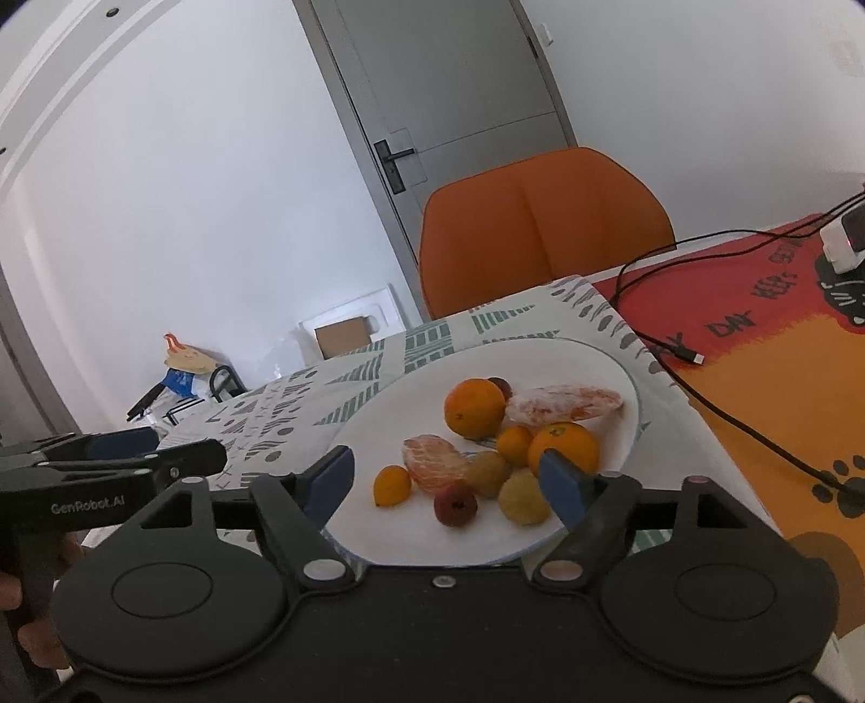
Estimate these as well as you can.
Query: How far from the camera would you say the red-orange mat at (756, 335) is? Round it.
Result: Approximately 26 centimetres.
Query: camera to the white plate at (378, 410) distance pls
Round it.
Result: Approximately 31 centimetres.
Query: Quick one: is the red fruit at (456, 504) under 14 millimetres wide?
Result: No.
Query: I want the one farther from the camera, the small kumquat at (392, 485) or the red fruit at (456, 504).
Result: The small kumquat.
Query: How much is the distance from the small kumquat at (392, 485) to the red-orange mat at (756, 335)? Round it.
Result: Approximately 31 centimetres.
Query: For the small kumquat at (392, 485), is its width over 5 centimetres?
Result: No.
